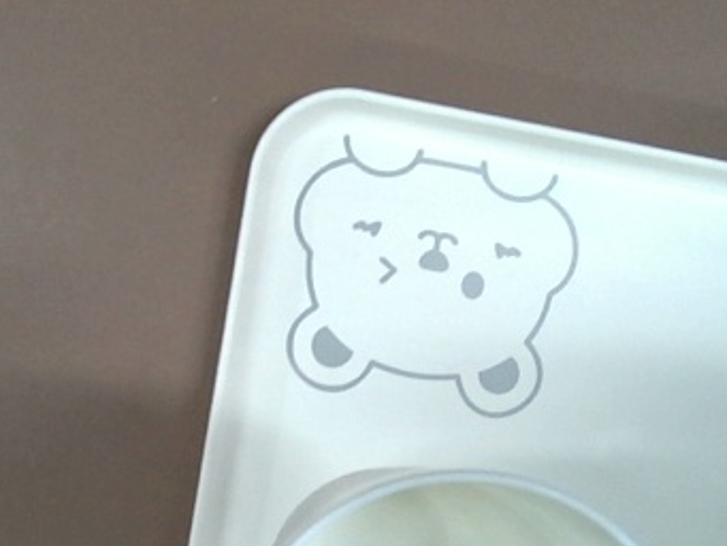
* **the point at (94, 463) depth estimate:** 28 cm
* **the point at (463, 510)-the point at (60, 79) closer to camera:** the point at (463, 510)
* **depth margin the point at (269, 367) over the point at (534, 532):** 10 cm
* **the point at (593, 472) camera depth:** 31 cm
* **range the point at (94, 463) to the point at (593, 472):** 18 cm
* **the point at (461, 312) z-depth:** 30 cm
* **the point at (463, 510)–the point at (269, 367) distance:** 10 cm
